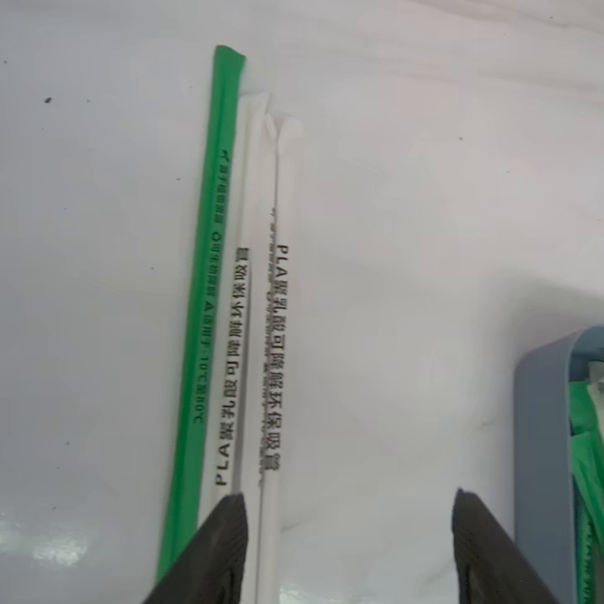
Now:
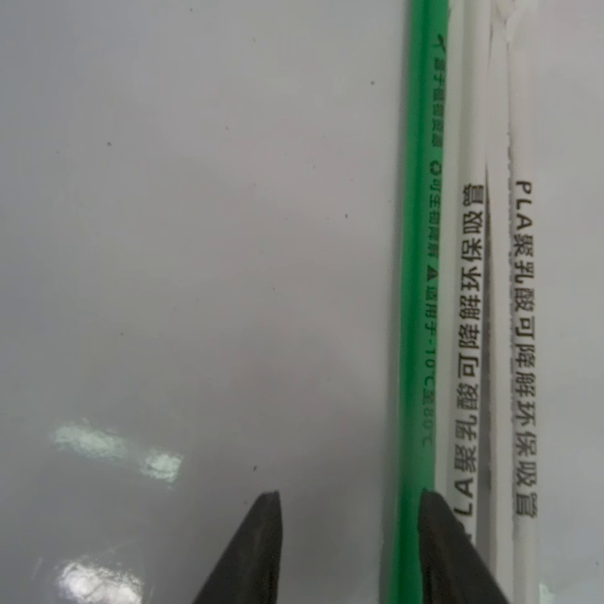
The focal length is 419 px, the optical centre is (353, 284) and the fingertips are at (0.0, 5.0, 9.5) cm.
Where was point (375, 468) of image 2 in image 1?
[161, 440]
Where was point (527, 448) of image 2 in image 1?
[274, 423]
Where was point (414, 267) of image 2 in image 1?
[197, 303]
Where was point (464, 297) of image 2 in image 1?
[231, 322]
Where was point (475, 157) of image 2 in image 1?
[243, 229]
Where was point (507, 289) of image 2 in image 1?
[264, 316]
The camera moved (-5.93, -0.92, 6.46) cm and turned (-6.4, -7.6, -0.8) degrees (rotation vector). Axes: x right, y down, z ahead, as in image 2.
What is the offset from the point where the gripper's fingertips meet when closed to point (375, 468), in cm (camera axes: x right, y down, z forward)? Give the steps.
Match in image 1: (161, 440)
Lens distortion: small
Without the rotation = (161, 440) rotated by (6.4, 7.6, 0.8) degrees = (228, 380)
Parallax in x = 228 − 375 = -147 px
Pixels from centre = 228 − 353 = -125 px
Depth = (focal length × move right − pixels from centre × move ahead) ÷ parallax = (419 × (-5.93) − (-125) × 6.46) ÷ (-147) = (-2484.67 − (-807.5)) ÷ (-147) = -1677.17 ÷ (-147) = 11.4 cm
Right of the camera ≈ 0.6 cm
Down from the camera ≈ 4.7 cm
From the fingertips = (right, down, depth) − fingertips = (0.6, 4.7, 11.4) − (0.0, 5.0, 9.5) = (0.6, -0.3, 1.9) cm
If I closed now, would that point be between the fingertips? no
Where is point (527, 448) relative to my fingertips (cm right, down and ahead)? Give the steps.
Match in image 1: (274, 423)
Lens distortion: small
Without the rotation = (274, 423) rotated by (6.4, 7.6, 0.8) degrees = (330, 370)
Parallax in x = 330 − 527 = -197 px
Pixels from centre = 330 − 353 = -23 px
Depth = (focal length × move right − pixels from centre × move ahead) ÷ parallax = (419 × (-5.93) − (-23) × 6.46) ÷ (-197) = (-2484.67 − (-148.58)) ÷ (-197) = -2336.09 ÷ (-197) = 11.9 cm
Right of the camera ≈ 4.9 cm
Down from the camera ≈ 4.3 cm
From the fingertips = (right, down, depth) − fingertips = (4.9, 4.3, 11.9) − (0.0, 5.0, 9.5) = (4.9, -0.7, 2.4) cm
If I closed now, would that point be between the fingertips? no
